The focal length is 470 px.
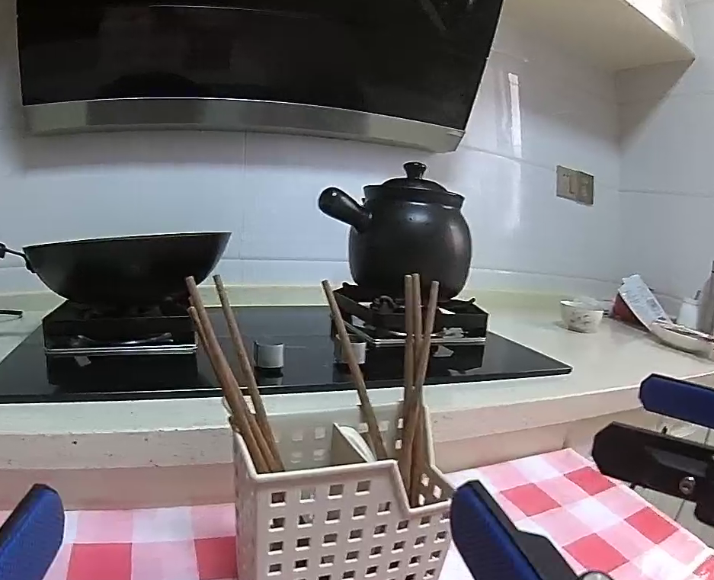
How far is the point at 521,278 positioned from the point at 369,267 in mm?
697

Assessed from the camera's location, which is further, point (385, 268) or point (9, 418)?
point (385, 268)

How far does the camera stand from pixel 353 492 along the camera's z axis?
0.825ft

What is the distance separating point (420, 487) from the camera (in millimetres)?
322

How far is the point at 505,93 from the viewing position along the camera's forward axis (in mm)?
1175

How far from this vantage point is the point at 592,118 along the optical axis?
1.31 metres

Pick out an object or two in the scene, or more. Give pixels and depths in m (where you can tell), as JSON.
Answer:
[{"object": "wok", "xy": [123, 267], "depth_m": 0.524}, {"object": "black hob", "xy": [260, 366]}, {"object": "white perforated utensil caddy", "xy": [336, 557], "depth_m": 0.257}]

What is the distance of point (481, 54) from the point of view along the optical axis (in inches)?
34.95

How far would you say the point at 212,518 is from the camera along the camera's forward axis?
1.284 ft

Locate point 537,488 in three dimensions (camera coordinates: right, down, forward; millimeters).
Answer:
(226, 223, 498)

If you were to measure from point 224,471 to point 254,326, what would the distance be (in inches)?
14.34

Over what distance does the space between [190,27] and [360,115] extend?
0.37 meters

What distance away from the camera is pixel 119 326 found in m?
0.56

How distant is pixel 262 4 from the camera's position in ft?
2.33

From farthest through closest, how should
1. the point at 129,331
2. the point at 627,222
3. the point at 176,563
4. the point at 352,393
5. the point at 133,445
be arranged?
the point at 627,222
the point at 129,331
the point at 352,393
the point at 133,445
the point at 176,563

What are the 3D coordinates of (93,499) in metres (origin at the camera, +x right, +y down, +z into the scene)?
(-0.247, 0.198, 0.364)

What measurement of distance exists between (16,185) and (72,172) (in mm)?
127

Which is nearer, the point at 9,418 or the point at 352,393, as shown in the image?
the point at 9,418
